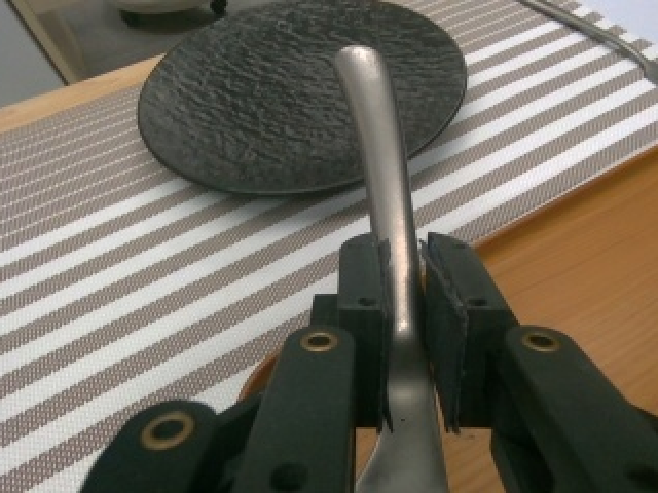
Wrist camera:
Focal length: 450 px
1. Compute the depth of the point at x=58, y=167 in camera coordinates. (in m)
It's about 0.293 m away.
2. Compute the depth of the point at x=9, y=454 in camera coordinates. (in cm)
It's 18.7 cm away.
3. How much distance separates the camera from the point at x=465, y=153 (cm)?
It's roughly 25.7 cm from the lens.
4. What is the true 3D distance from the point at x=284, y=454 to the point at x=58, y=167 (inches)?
roughly 12.0 in
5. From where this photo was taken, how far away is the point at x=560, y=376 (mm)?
I'd estimate 60 mm.
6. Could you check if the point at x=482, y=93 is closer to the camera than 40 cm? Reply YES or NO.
YES
